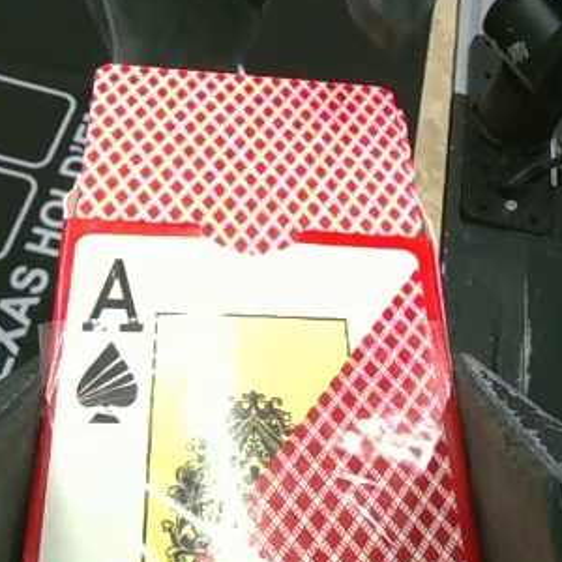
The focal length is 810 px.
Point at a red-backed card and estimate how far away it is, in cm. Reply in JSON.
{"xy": [250, 532], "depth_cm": 10.9}
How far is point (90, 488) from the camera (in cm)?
10.9
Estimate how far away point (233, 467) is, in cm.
11.4
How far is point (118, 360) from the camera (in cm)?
12.0
